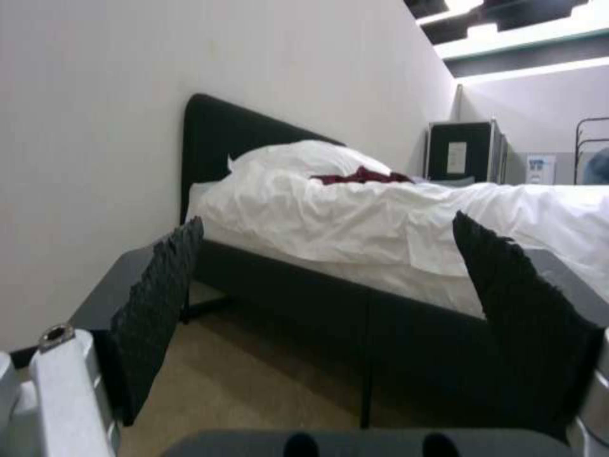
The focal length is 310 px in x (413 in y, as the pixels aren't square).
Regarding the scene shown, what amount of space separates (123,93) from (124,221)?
1.315 ft

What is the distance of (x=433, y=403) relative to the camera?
1048mm

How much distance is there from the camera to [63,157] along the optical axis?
113.0cm

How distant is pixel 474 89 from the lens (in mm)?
4954

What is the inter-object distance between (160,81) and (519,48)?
7.091m

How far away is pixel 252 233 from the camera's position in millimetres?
1153

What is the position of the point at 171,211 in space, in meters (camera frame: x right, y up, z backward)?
(-0.641, 0.068, -1.481)

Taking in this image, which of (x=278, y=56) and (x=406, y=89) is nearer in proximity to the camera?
(x=278, y=56)

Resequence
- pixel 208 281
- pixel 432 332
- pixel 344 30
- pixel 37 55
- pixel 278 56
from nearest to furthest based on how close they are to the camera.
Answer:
1. pixel 432 332
2. pixel 37 55
3. pixel 208 281
4. pixel 278 56
5. pixel 344 30

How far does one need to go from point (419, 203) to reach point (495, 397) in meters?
0.390

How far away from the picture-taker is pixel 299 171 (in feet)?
4.473

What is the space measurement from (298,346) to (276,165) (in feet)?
2.014

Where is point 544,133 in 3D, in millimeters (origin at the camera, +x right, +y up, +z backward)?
(3415, 1026, -4332)

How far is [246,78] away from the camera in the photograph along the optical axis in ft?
5.724

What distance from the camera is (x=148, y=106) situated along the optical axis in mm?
1346

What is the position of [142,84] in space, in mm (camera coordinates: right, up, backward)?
(-698, 469, -1317)

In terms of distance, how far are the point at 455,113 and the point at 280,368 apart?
5.140m

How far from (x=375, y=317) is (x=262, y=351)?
0.620 meters

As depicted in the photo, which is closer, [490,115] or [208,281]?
[208,281]

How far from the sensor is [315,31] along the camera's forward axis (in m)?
2.170

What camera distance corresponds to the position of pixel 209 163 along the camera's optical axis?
5.089 ft

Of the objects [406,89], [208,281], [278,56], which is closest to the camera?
[208,281]
